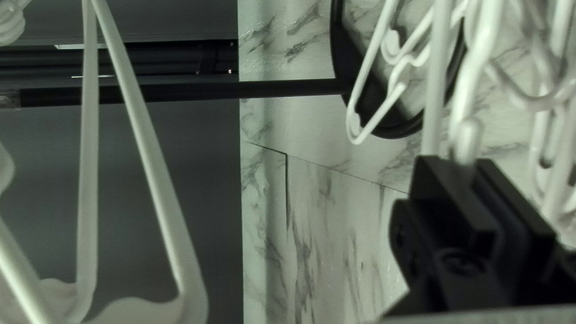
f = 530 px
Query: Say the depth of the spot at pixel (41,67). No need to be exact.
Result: Approx. 0.70 m.
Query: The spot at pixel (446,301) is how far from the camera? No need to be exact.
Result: Approx. 0.11 m.
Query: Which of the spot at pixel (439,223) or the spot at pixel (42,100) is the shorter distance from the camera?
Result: The spot at pixel (439,223).
